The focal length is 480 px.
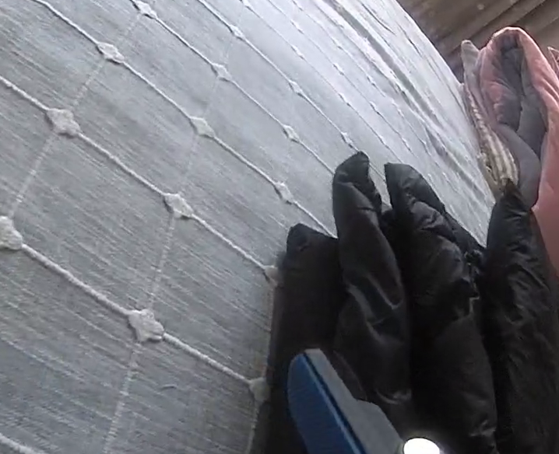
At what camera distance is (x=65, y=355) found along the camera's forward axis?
15.8cm

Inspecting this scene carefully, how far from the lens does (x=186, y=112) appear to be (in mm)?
280

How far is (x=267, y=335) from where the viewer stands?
24.8cm

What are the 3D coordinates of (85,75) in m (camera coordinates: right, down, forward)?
(-0.098, -0.081, 0.226)

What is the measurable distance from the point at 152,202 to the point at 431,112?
2.559ft

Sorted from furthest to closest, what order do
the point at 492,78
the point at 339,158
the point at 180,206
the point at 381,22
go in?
the point at 492,78, the point at 381,22, the point at 339,158, the point at 180,206

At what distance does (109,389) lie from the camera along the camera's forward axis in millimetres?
165

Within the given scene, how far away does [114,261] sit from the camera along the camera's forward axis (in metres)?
0.195

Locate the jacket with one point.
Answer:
(416,306)

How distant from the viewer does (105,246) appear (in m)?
0.194

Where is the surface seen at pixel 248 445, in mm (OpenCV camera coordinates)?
(-10, 101, 206)

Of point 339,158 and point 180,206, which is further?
point 339,158

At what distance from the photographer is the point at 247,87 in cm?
35.2

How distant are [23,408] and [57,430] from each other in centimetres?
1.5

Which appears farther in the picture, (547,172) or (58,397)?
(547,172)

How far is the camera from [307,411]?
0.344 ft

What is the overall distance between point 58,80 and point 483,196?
36.44 inches

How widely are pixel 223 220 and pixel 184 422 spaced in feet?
0.382
